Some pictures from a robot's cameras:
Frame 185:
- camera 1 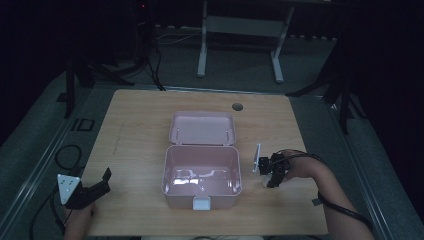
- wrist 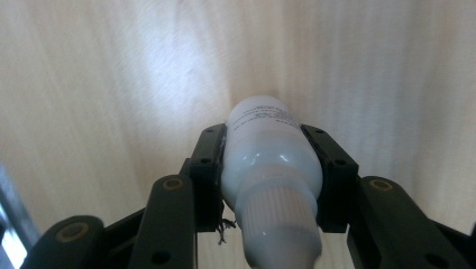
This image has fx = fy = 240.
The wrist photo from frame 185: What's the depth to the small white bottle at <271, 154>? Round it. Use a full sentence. The small white bottle at <271, 154> has a depth from the camera of 3 inches.
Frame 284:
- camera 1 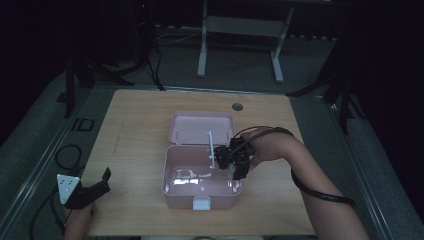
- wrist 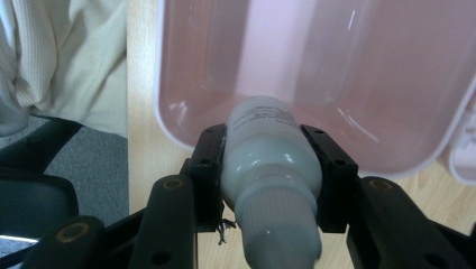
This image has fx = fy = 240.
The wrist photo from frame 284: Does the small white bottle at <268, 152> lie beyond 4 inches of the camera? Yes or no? no
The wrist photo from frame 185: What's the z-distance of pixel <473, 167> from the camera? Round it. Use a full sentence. Pixel <473, 167> lies at roughly 5 inches from the camera.
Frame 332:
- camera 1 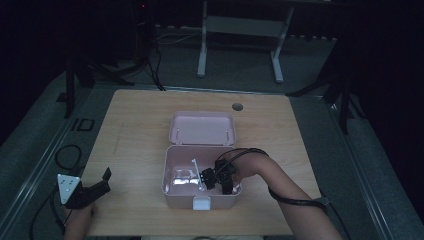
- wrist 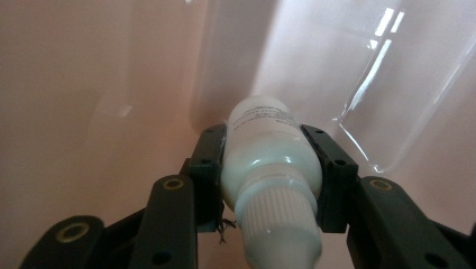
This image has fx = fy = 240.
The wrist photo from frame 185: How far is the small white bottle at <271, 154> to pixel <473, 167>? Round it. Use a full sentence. The small white bottle at <271, 154> and pixel <473, 167> sit about 5 inches from each other.
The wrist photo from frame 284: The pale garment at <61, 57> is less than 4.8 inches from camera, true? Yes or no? no
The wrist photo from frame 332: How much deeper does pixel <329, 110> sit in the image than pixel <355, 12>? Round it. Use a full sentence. The extra depth of pixel <329, 110> over pixel <355, 12> is 1 inch.
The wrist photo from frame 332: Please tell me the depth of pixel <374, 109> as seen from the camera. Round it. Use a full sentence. The photo places pixel <374, 109> at a depth of 6 inches.
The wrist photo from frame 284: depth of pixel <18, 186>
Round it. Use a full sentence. Along the camera's viewing axis, pixel <18, 186> is 11 inches out.
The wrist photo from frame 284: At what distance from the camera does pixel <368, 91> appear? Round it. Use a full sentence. Pixel <368, 91> lies at roughly 8 inches from the camera.
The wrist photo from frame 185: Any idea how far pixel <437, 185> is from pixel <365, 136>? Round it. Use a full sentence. Measured in 3D, the distance from pixel <437, 185> to pixel <365, 136> is 2 inches.
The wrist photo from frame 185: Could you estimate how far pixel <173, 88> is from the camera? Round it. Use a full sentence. Relative to the camera, pixel <173, 88> sits at a depth of 5 inches.
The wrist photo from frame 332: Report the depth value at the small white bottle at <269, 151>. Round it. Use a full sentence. Measured from the camera, the small white bottle at <269, 151> is 3 inches away.
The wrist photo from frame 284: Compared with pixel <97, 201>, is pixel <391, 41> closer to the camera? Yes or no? yes
